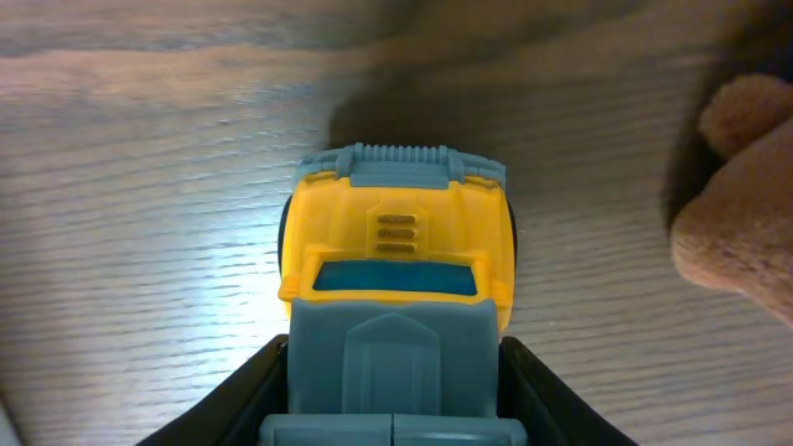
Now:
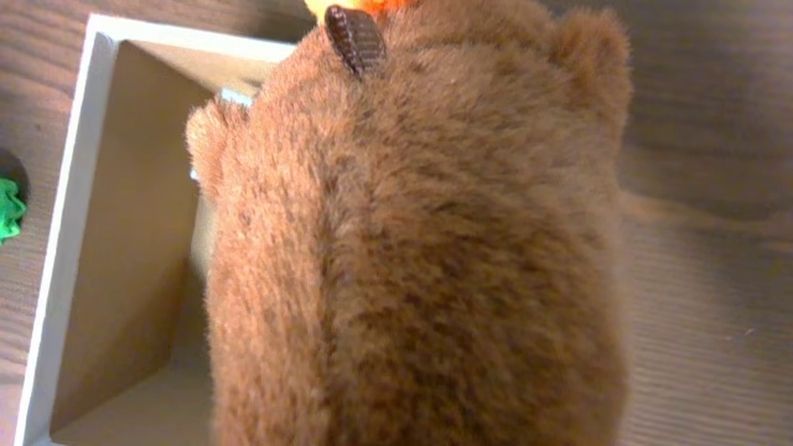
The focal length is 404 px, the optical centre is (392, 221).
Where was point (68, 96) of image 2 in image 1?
out of view
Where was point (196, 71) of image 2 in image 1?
out of view
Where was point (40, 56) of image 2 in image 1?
out of view
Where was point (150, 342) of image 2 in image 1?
out of view
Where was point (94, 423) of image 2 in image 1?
out of view
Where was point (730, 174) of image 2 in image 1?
out of view
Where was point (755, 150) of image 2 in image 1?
out of view
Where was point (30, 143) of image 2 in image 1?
out of view
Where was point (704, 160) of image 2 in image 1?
out of view
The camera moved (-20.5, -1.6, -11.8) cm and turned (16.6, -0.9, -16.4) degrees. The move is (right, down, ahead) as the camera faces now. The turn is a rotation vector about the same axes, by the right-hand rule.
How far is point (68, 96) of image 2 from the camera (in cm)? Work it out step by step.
In image 1: out of view, so can't triangulate
Depth ≈ 26.7 cm
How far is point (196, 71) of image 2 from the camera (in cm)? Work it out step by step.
In image 1: out of view, so can't triangulate
Depth ≈ 20.1 cm
